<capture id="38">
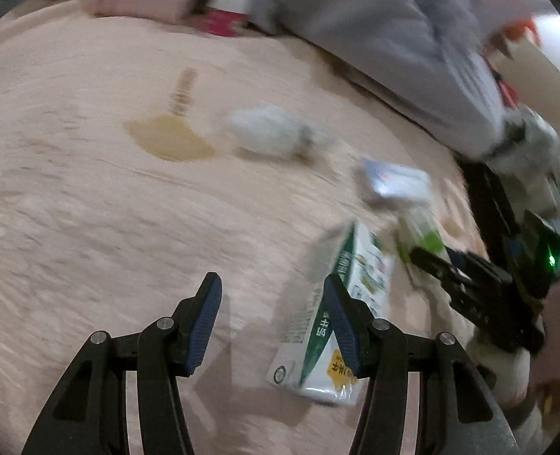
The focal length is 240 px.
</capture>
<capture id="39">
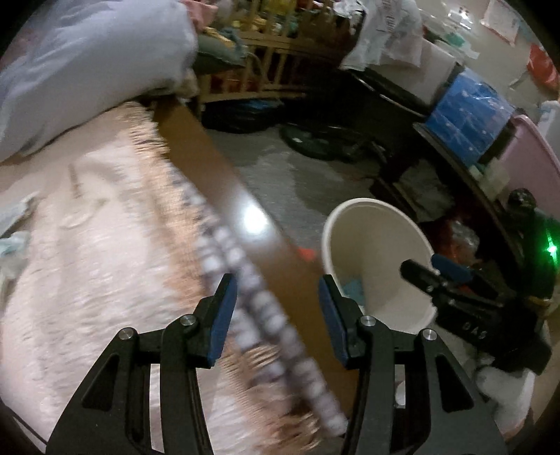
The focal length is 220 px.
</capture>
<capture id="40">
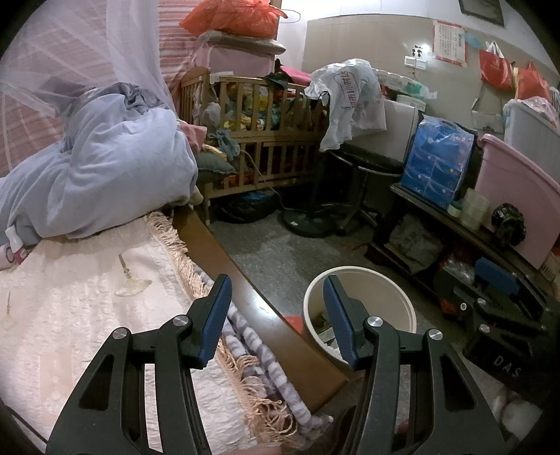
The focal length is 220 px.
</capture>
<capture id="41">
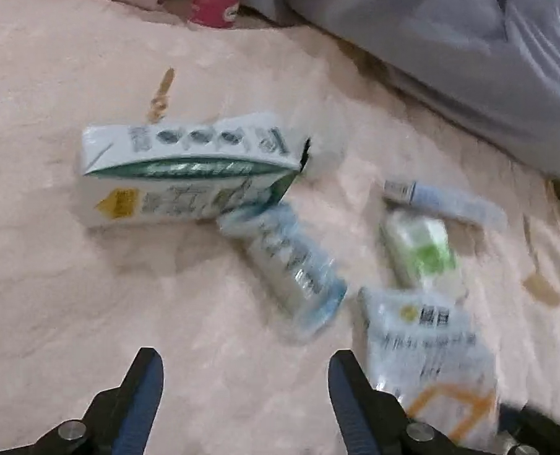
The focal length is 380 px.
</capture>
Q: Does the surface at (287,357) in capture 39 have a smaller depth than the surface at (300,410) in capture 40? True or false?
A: true
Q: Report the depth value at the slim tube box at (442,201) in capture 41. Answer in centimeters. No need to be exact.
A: 27
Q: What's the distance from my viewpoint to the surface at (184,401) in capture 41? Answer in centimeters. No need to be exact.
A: 16
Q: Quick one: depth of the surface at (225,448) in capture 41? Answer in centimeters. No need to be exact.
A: 15
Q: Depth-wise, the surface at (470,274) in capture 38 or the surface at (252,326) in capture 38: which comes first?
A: surface at (252,326) in capture 38
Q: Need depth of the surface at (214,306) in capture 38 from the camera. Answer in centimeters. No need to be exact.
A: 10
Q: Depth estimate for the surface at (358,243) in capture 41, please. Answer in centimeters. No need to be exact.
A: 26
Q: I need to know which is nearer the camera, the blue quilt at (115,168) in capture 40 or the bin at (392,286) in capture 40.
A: blue quilt
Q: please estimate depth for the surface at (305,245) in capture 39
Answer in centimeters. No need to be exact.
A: 74
